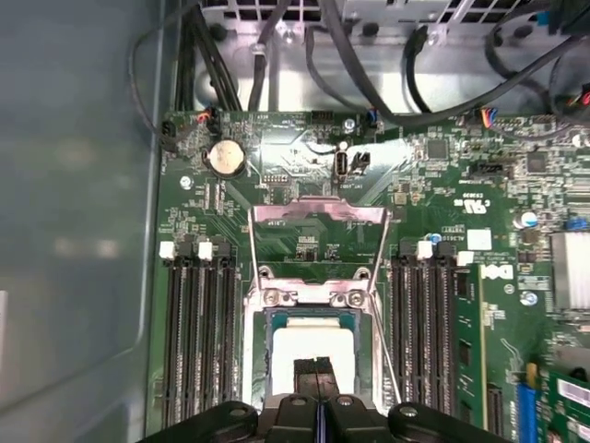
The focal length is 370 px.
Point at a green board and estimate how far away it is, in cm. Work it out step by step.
Pixel: (457, 185)
Opposite edges: (155, 271), (550, 278)
Size in pixels = sqrt((550 - 155)**2 + (278 - 271)**2) = 395 px
Real size ~ 22.3 cm
Distance = focal length * real size / size in pixels = 370 * 22.3 / 395 = 20.9 cm
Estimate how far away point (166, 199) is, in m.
0.212
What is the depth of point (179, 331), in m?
0.202
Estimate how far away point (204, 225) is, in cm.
21.0
